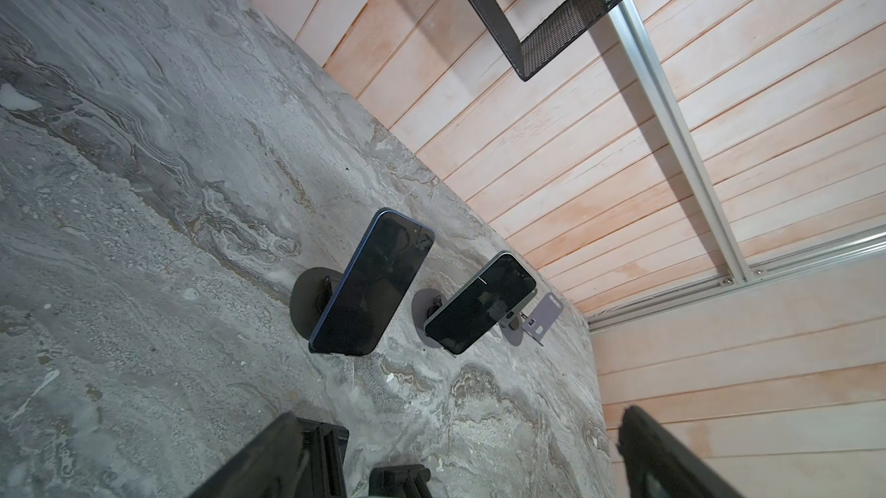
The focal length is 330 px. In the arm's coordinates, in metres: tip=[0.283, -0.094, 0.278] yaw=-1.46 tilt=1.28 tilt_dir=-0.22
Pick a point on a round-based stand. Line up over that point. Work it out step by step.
Round-based stand: pixel (309, 297)
Going straight down, the gripper lands at: (195, 478)
Offset right in the image ~ 0.042 m
Offset up in the image ~ 0.150 m
Image right, in the arm's axes = (cos(yaw), sin(yaw)) = (cos(-1.46), sin(-1.46)) = (0.111, -0.994)
Image up, in the arm's axes = (-sin(yaw), cos(yaw)) = (0.994, 0.111)
Move = offset right * image right + offset up * image up = 0.042 * (0.111, -0.994) + 0.150 * (0.994, 0.111) = (0.154, -0.025) m
Target = tip + move = (0.283, -0.094) + (0.154, -0.025) = (0.437, -0.119) m
Length of the move = sqrt(0.154**2 + (-0.025)**2) = 0.156 m
Lined up before the move (within 0.02 m)? 0.156 >= 0.02, so no
